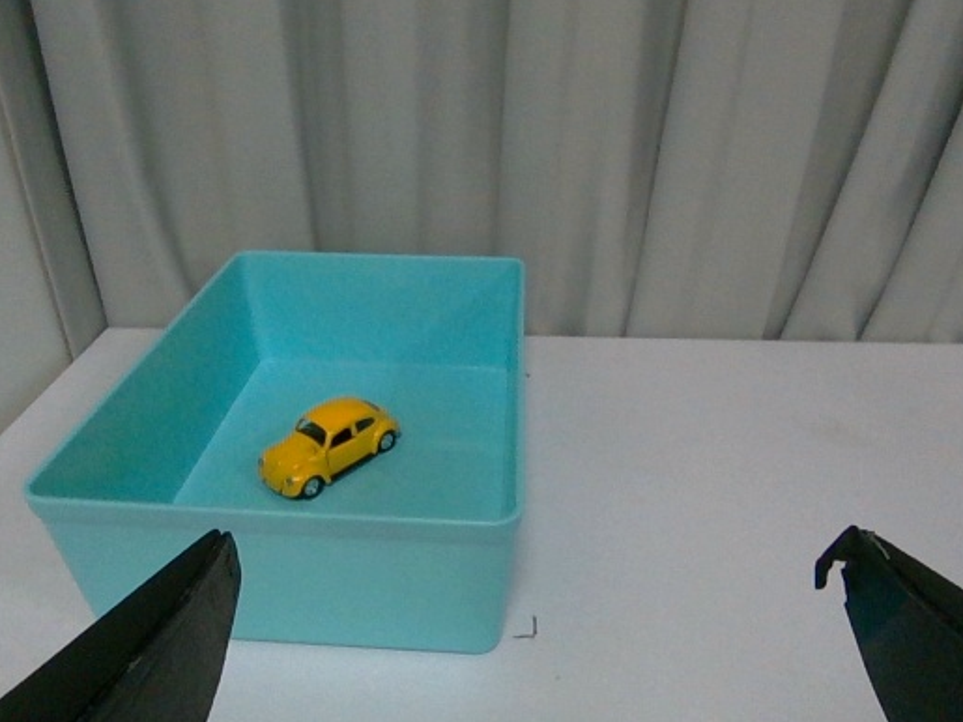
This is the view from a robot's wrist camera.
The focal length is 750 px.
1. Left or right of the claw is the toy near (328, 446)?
left
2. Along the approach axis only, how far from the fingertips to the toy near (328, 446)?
0.321 m
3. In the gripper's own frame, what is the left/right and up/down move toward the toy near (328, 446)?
0.094 m to the left; 0.211 m down
